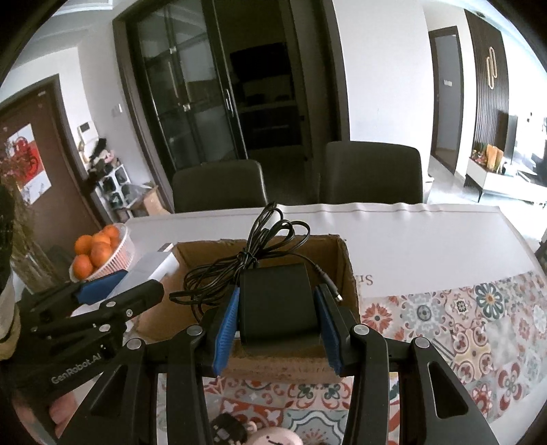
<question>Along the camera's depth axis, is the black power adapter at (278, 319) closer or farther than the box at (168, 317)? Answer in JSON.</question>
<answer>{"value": "closer"}</answer>
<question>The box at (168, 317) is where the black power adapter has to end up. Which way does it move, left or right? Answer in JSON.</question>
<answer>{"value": "left"}</answer>
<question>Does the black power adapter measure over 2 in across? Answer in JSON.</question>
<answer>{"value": false}</answer>
